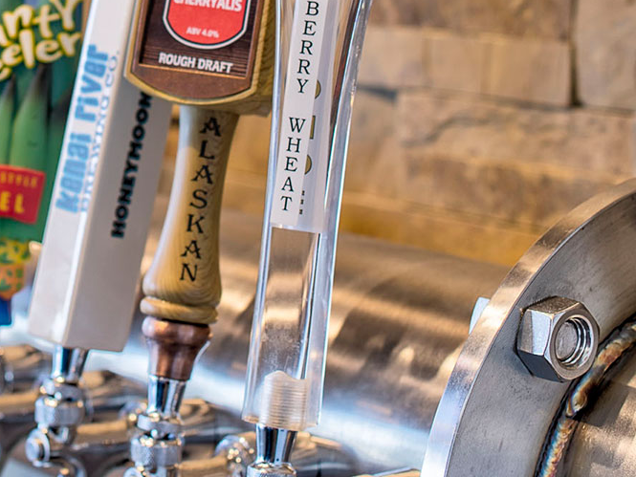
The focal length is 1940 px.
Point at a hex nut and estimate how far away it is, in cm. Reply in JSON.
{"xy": [558, 339], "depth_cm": 79.9}
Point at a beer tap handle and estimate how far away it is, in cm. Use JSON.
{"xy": [110, 98], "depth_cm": 91.1}
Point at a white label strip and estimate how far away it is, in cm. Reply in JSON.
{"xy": [307, 111], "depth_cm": 79.9}
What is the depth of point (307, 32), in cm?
79.7
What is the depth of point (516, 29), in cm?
112.3
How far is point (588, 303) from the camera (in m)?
0.821
